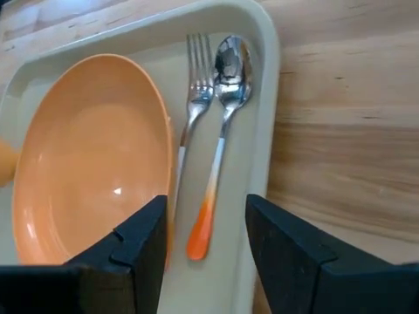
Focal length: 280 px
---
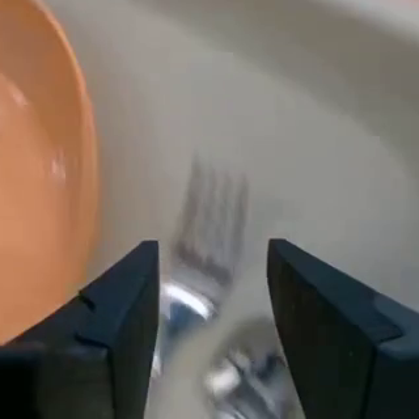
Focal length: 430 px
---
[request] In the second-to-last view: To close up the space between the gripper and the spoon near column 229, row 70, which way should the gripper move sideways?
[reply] right
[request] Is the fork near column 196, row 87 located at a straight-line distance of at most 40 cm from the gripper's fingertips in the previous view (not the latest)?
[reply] Yes
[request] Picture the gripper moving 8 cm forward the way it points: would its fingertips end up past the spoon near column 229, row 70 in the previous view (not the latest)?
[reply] No
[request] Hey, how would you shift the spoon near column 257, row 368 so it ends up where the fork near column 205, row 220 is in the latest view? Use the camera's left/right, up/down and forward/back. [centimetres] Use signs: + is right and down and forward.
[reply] (-1.8, -5.4, 1.9)
